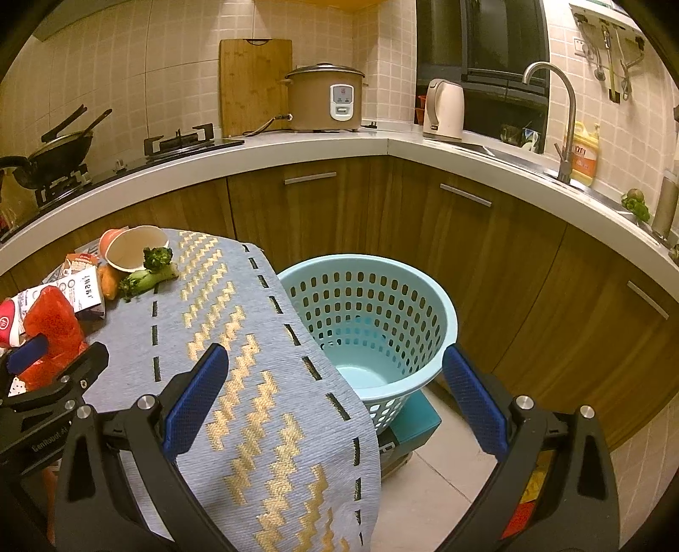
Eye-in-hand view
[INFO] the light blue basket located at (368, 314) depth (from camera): 0.48 m
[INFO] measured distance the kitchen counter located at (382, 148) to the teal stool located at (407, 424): 0.68 m
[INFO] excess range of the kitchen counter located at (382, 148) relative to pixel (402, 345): 0.21 m
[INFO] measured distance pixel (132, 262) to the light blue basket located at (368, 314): 0.40 m
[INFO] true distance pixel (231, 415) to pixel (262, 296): 0.13 m
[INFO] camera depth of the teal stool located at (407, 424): 0.42 m
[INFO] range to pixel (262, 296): 0.26 m
